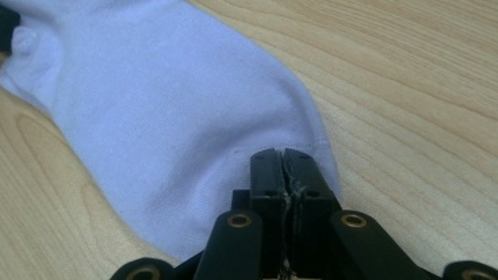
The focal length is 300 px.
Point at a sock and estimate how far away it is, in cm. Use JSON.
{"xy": [167, 98], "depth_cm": 10.9}
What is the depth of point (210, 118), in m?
0.100
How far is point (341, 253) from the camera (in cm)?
6.3
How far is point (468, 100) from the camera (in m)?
0.121
